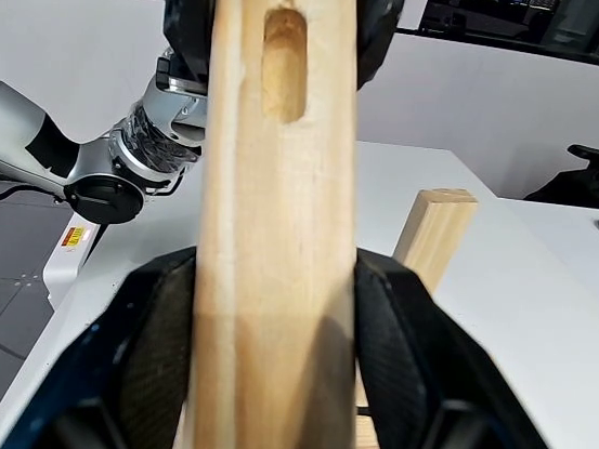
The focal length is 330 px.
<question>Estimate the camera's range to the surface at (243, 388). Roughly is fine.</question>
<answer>7 centimeters, roughly.</answer>
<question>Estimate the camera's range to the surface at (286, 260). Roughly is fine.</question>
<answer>8 centimeters, roughly.</answer>
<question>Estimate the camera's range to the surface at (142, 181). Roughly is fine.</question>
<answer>33 centimeters, roughly.</answer>
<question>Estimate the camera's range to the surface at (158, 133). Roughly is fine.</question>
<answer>29 centimeters, roughly.</answer>
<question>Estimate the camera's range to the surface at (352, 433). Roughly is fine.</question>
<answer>7 centimeters, roughly.</answer>
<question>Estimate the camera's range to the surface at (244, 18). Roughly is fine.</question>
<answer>9 centimeters, roughly.</answer>
